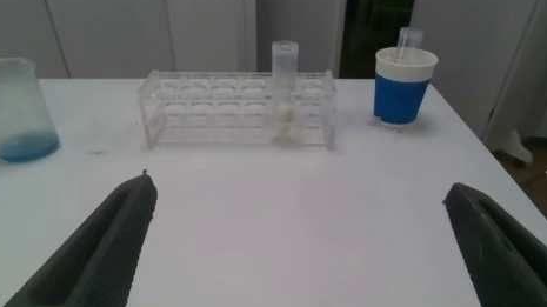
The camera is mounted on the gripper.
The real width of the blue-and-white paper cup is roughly 6 cm.
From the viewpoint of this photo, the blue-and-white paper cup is 48 cm away.
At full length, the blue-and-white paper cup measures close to 10 cm.
